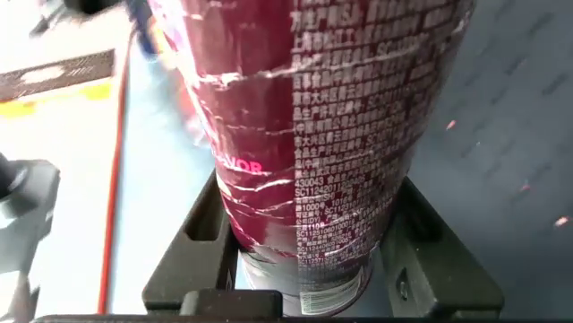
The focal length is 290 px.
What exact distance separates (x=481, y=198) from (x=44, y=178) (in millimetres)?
544

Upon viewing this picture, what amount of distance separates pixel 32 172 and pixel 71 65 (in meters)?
0.284

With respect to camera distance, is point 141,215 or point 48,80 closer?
point 141,215

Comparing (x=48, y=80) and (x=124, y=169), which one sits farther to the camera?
(x=48, y=80)

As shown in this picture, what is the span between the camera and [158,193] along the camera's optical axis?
265 mm

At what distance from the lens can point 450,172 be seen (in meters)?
0.240

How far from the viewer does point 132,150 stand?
0.306 metres

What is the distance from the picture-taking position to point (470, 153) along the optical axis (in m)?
0.235

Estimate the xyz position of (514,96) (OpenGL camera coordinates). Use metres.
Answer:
(0.159, 0.045, -0.204)

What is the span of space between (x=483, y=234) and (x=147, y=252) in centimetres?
25.2

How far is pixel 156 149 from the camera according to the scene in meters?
0.307

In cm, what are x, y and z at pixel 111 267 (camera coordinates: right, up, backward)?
(-13.4, -8.3, -22.7)

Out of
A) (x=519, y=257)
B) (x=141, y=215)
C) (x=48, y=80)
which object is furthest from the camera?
(x=48, y=80)

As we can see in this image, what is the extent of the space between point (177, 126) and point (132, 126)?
5.3cm

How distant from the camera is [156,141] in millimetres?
315

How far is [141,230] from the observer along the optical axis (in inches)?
9.50

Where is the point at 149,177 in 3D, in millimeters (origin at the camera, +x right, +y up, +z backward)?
(-127, -15, -279)

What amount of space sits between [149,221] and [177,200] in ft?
0.090

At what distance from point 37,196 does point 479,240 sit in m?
0.528

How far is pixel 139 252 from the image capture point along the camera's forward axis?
0.753ft

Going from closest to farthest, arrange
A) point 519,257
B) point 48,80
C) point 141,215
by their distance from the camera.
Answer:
1. point 519,257
2. point 141,215
3. point 48,80

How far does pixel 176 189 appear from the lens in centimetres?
26.6
